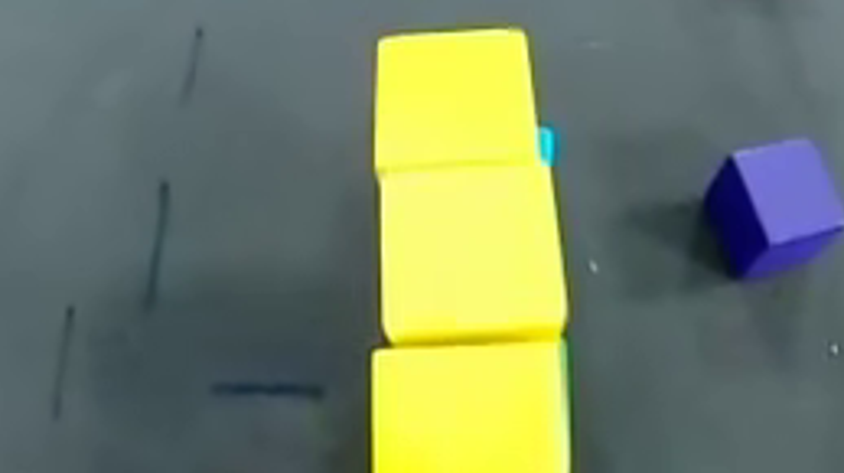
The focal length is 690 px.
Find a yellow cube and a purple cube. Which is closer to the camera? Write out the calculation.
Yellow cube: pixel (467, 419), depth ≈ 10.7 cm
Purple cube: pixel (770, 203), depth ≈ 18.4 cm
Comparison: 10.7 < 18.4
Answer: yellow cube
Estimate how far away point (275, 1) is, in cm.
24.9
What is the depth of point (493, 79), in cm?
12.8
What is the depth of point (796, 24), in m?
0.246
